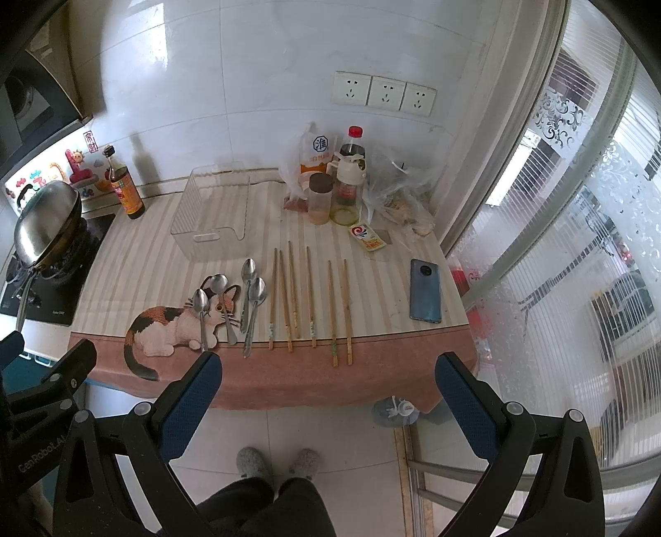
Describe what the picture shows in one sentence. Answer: A kitchen counter beside a window is covered with a striped, cat-print cloth and holds spoons, a fork, chopsticks, a phone, a wire basket, bottles and plastic bags, with a stove on the left and gripper jaws in the foreground.
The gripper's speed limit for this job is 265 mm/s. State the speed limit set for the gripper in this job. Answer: 265 mm/s
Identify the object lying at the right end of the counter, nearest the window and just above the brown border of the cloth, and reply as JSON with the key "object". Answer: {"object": "phone"}
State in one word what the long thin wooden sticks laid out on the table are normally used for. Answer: Eating
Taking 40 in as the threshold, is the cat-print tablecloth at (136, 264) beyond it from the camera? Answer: no
